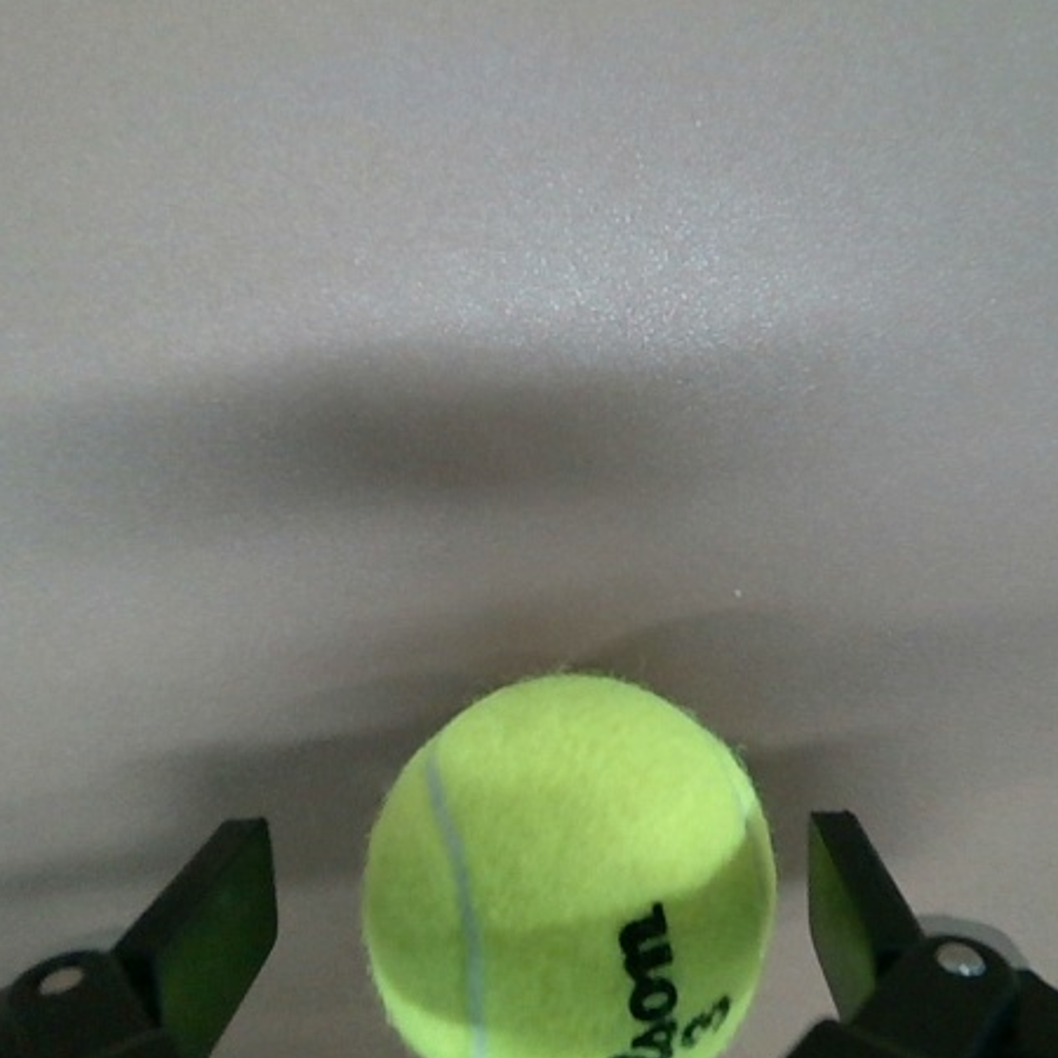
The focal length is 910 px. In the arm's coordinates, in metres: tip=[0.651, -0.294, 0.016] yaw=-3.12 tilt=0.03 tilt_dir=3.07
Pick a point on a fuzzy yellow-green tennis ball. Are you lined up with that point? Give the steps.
Fuzzy yellow-green tennis ball: pixel (567, 887)
Spot straight below the gripper: (543, 840)
Gap right in the image: about 0.004 m
Gap up in the image: about 0.009 m, ignoring height (the point only appears below the landing spot because of the viewpoint)
Image right, in the arm's axes = (cos(yaw), sin(yaw)) = (cos(-3.12), sin(-3.12)) = (-1.000, -0.022)
Image up, in the arm's axes = (-sin(yaw), cos(yaw)) = (0.022, -1.000)
Move = gap right * image right + gap up * image up = 0.004 * (-1.000, -0.022) + 0.009 * (0.022, -1.000) = (-0.004, -0.009) m
Target = tip + move = (0.651, -0.294) + (-0.004, -0.009) = (0.647, -0.303) m
Distance to move = sqrt((-0.004)^2 + (-0.009)^2) = 0.010 m
Lined up (within 0.02 m)? 0.010 < 0.02, so yes
